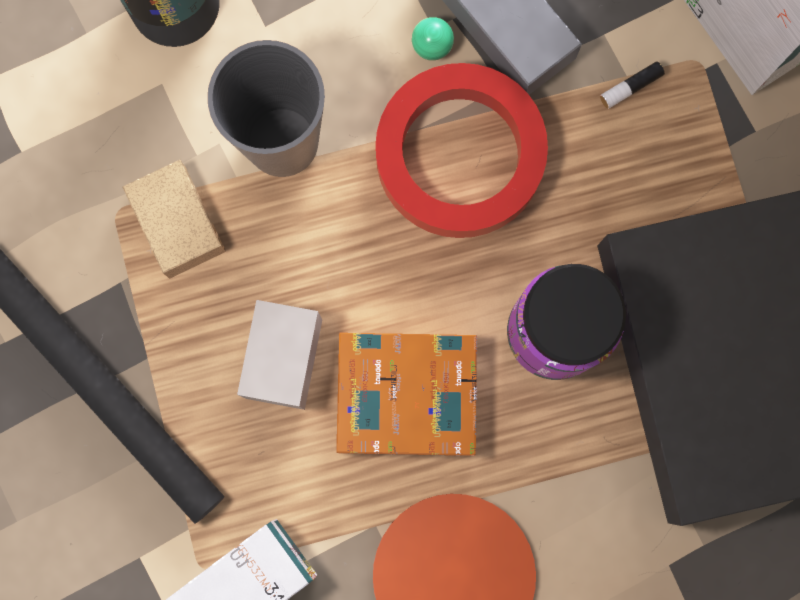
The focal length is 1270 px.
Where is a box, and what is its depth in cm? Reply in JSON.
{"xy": [407, 394], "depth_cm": 78.5}
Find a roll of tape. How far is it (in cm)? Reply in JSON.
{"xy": [479, 91], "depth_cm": 81.4}
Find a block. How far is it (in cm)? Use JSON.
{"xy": [280, 354], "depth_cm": 77.1}
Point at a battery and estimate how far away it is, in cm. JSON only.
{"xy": [632, 84], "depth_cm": 82.8}
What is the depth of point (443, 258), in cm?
82.4
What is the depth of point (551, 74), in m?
0.830
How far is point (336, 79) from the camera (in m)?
0.840
